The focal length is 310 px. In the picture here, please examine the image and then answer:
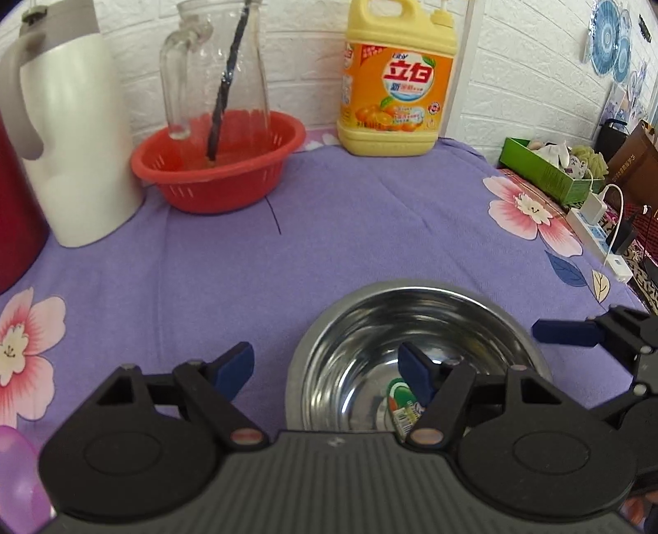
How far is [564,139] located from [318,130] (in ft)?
2.773

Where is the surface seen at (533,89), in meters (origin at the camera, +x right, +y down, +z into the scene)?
(0.474, -0.451, 0.538)

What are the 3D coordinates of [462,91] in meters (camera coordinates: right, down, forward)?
(0.233, -0.347, 0.477)

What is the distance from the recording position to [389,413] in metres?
0.167

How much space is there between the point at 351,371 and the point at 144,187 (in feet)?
1.046

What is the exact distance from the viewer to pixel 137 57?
0.244 meters

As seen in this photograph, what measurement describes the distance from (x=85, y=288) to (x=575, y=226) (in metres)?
0.758

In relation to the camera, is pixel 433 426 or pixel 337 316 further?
pixel 337 316

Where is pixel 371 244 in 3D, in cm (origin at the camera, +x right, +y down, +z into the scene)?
(2.8, -2.6, 26.9)

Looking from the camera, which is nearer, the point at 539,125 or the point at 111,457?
the point at 111,457

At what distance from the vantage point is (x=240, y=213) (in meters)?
0.286

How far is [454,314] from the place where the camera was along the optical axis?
6.97 inches

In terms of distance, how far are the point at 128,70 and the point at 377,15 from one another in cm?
31.4

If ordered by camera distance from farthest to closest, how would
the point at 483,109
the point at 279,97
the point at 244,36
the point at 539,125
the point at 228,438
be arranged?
the point at 539,125 → the point at 483,109 → the point at 279,97 → the point at 244,36 → the point at 228,438

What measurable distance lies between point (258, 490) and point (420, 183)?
0.365 metres

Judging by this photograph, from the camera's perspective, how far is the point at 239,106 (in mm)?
252

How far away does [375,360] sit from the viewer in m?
0.183

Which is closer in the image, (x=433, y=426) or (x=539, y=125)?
(x=433, y=426)

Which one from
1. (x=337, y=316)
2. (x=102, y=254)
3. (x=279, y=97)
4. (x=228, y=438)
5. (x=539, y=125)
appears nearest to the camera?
(x=228, y=438)

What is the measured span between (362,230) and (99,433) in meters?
0.259

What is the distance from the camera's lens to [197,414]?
7.0 cm

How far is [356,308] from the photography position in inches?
6.51

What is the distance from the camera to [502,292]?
0.241 meters
